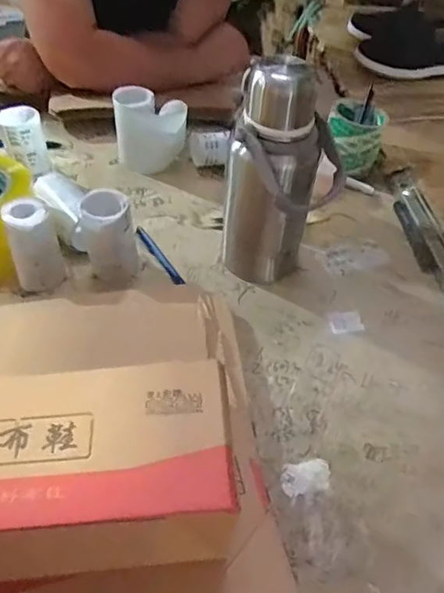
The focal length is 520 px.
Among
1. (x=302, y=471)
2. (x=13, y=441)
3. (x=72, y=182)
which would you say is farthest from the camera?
(x=72, y=182)

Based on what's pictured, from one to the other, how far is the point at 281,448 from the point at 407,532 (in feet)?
0.45

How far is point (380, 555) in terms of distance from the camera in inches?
17.38

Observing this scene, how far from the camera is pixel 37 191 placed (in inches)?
26.19

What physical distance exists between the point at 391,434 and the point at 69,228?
43.1 cm

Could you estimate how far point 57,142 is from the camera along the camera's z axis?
85.9 centimetres

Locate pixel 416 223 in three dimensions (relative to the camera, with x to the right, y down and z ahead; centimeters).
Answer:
(27.9, -10.1, 73.9)

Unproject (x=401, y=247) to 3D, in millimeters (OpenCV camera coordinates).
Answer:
(251, -66, 721)

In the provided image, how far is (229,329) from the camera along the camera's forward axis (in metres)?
0.56

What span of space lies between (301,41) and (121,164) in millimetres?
766

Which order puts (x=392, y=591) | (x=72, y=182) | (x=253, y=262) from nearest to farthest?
(x=392, y=591)
(x=253, y=262)
(x=72, y=182)

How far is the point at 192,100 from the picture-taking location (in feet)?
3.46

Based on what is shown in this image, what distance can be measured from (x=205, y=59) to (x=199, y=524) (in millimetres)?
886

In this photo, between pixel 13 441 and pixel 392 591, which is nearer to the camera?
pixel 13 441

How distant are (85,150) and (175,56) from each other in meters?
0.29

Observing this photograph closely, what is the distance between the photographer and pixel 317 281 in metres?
0.66

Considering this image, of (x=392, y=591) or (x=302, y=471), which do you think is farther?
(x=302, y=471)

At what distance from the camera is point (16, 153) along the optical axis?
714 mm

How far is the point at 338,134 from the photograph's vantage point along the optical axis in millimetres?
816

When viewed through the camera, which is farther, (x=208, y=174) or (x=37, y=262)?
(x=208, y=174)

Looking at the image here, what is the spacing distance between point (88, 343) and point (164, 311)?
0.09 meters

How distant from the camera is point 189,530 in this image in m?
0.40

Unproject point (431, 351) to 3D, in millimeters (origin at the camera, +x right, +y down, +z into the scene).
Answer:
(243, 64, 588)
